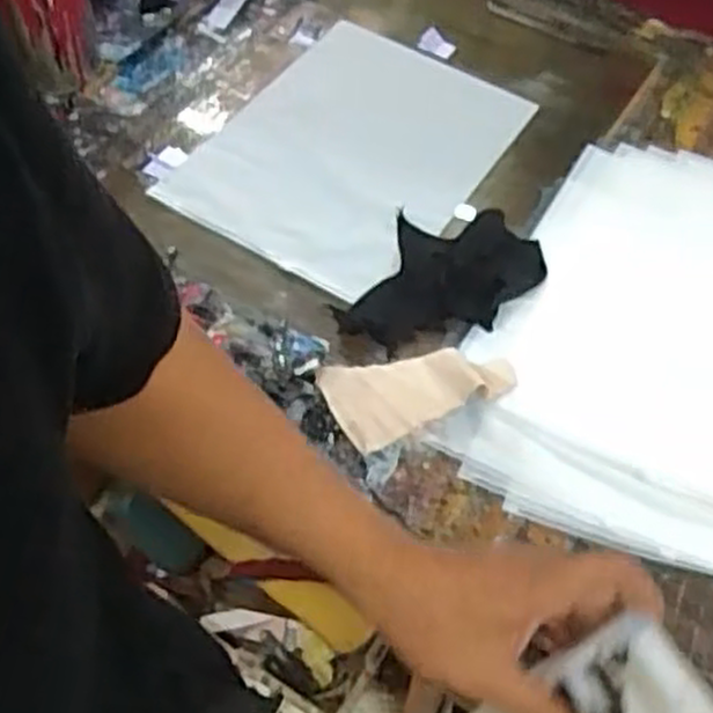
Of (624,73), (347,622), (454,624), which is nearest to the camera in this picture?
(454,624)

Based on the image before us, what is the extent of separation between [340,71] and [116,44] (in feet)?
0.84

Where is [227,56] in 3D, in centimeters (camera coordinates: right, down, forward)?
(-15.1, -35.5, 102.5)

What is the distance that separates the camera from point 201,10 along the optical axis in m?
1.05

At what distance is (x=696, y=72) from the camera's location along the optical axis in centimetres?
101.8

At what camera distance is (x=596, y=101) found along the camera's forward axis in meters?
0.99

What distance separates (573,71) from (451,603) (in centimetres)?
77.5

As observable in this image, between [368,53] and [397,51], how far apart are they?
1.38 inches

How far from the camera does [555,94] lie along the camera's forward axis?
1.00 metres

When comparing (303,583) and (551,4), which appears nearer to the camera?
(551,4)

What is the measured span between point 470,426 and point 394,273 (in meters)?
0.18

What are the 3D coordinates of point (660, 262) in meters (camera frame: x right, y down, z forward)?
(0.319, -0.100, 0.896)

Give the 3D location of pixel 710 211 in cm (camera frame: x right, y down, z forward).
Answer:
(38.3, -15.8, 91.5)

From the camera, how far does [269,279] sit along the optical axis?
2.764ft

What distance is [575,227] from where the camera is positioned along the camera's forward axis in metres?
0.89

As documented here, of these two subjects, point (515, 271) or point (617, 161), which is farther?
point (617, 161)

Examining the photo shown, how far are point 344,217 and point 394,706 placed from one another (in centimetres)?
88.0

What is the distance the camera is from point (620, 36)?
106.9 centimetres

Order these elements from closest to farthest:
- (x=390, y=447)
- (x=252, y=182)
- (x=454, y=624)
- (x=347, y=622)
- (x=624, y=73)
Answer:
(x=454, y=624), (x=390, y=447), (x=252, y=182), (x=624, y=73), (x=347, y=622)

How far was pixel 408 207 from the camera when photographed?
0.89 metres

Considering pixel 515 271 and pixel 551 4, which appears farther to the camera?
pixel 551 4

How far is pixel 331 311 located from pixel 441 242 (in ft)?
0.42

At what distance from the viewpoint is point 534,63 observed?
40.49 inches
